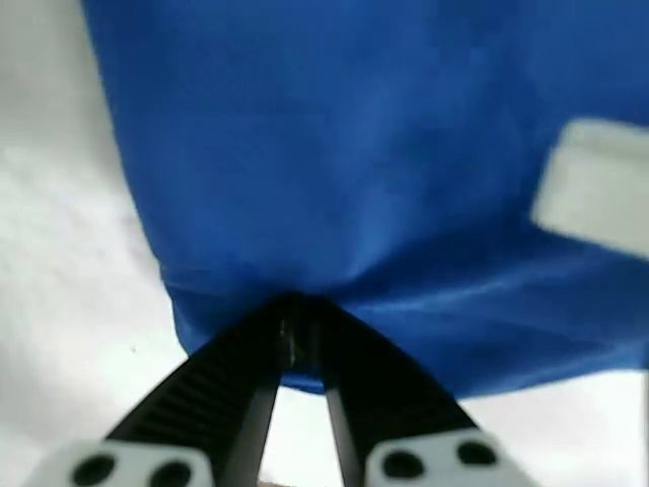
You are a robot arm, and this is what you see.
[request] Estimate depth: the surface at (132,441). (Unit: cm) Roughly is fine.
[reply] About 8 centimeters.
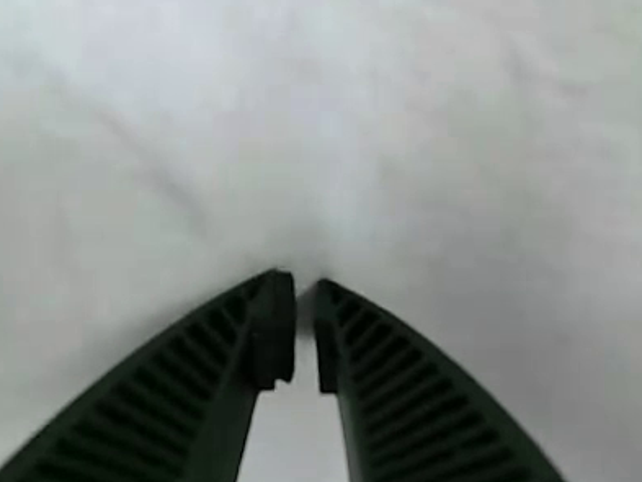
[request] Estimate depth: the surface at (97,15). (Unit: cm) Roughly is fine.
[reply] About 14 centimeters.
